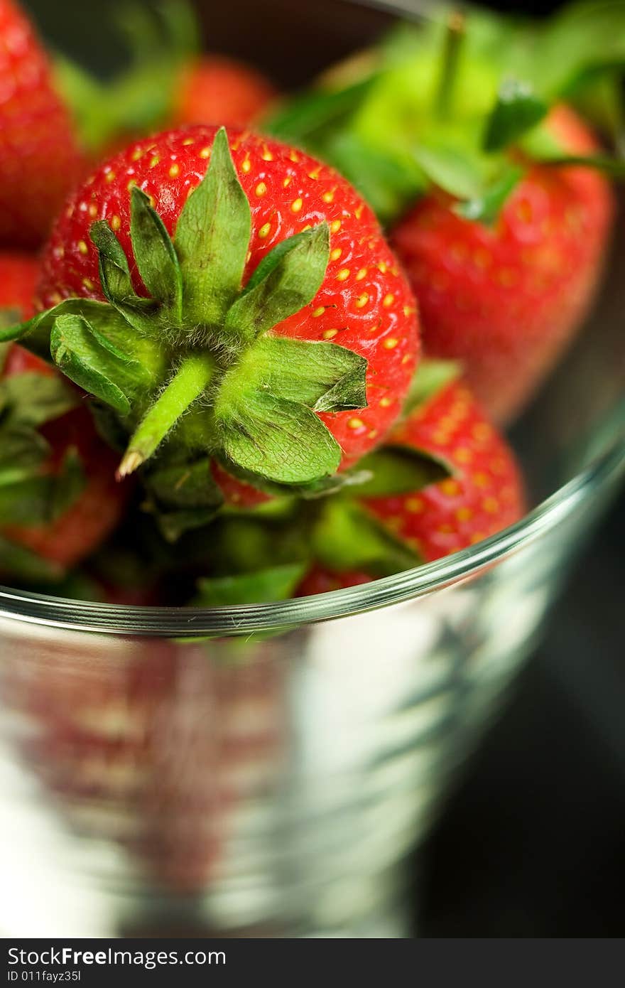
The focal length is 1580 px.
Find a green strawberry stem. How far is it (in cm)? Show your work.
Pixel: (168, 410)
Endpoints: (118, 478), (209, 354)
Size in the image = √((209 - 118)² + (478 - 354)²) = 154 px
Physical size ≈ 1.3 cm
Distance = focal length × physical size / size in the image = 1580 × 1.3 / 154 = 13.3 cm
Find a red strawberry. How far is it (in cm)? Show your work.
Pixel: (223, 337)
Endpoints: (75, 195), (392, 423)
Size in the image = √((392 - 75)² + (423 - 195)²) = 390 px
Physical size ≈ 3.3 cm
Distance = focal length × physical size / size in the image = 1580 × 3.3 / 390 = 13.4 cm
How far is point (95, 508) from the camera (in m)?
0.160
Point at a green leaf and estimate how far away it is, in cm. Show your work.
Pixel: (212, 240)
Endpoints: (204, 325), (224, 129)
Size in the image = √((224 - 204)² + (325 - 129)²) = 197 px
Physical size ≈ 1.7 cm
Distance = focal length × physical size / size in the image = 1580 × 1.7 / 197 = 13.6 cm
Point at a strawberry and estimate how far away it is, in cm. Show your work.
Pixel: (510, 271)
Endpoints: (468, 379), (584, 126)
Size in the image = √((584 - 468)² + (379 - 126)²) = 278 px
Physical size ≈ 3.3 cm
Distance = focal length × physical size / size in the image = 1580 × 3.3 / 278 = 18.8 cm
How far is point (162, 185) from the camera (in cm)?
13.8
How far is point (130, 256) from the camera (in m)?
0.136
